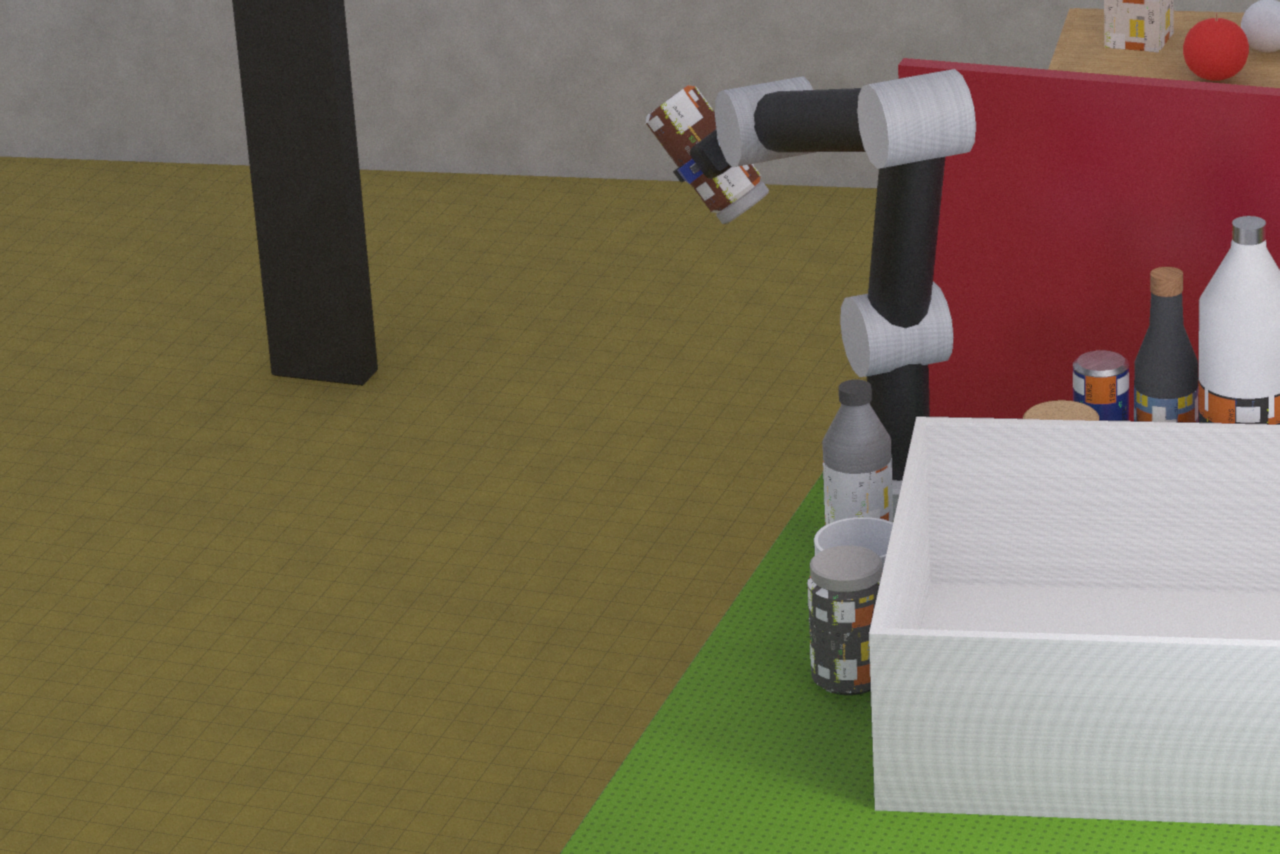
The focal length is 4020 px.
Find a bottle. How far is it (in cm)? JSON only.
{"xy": [857, 459], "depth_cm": 368.3}
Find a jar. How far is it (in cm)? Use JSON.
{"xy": [842, 617], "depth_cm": 350.6}
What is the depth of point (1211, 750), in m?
3.298
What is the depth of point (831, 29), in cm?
660.9
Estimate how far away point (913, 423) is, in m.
3.811
